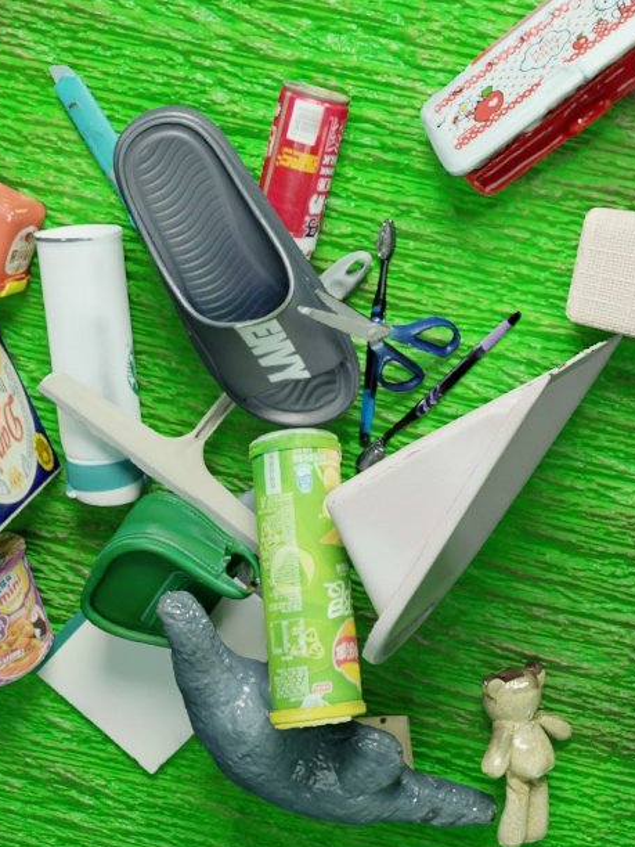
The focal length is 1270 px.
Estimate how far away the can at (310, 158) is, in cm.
96.4
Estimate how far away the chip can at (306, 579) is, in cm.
96.1
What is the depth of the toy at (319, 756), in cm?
104.2
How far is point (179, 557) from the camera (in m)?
0.983
